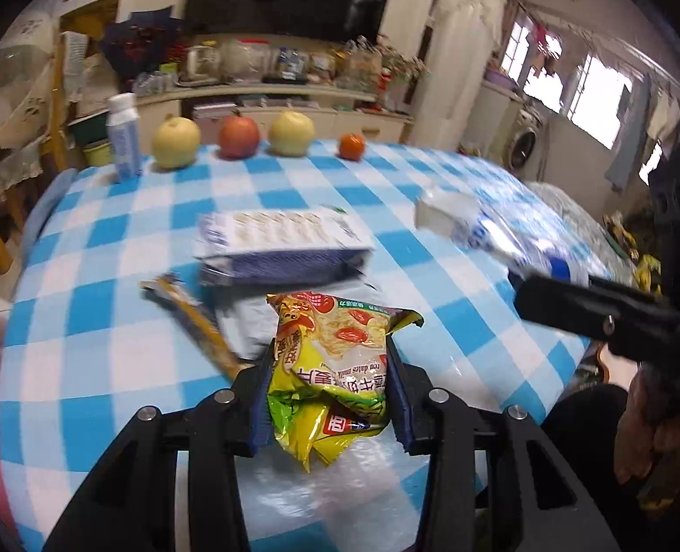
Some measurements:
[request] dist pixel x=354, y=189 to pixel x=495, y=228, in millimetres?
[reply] Approx. 309 millimetres
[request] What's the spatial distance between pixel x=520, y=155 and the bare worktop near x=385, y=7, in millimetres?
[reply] Not in view
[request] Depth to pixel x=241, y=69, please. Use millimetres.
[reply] Approx. 955 millimetres
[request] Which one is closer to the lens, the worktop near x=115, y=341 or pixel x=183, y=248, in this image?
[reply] The worktop near x=115, y=341
